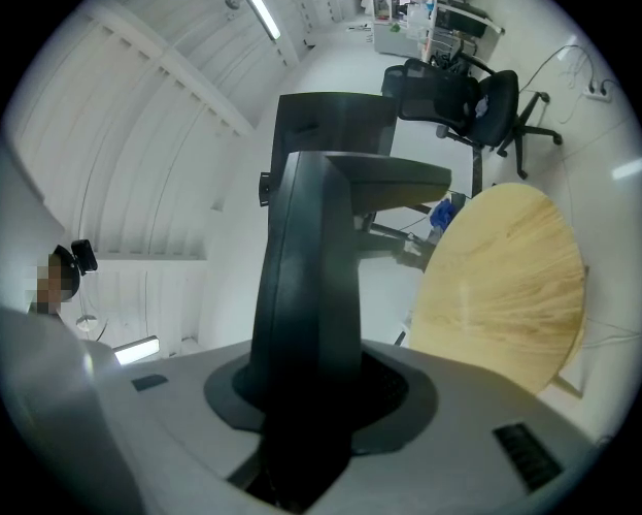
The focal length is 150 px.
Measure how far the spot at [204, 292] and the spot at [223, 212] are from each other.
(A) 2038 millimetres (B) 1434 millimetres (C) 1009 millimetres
C

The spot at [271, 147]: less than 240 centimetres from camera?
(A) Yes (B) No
A

